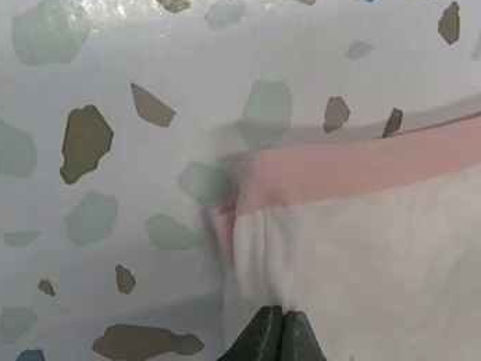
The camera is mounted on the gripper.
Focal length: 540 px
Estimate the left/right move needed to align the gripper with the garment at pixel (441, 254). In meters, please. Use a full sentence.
To line the gripper up with the garment, it needs to move 0.052 m right.
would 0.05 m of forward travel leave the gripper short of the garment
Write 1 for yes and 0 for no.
0
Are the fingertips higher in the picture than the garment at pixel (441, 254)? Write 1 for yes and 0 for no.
0.
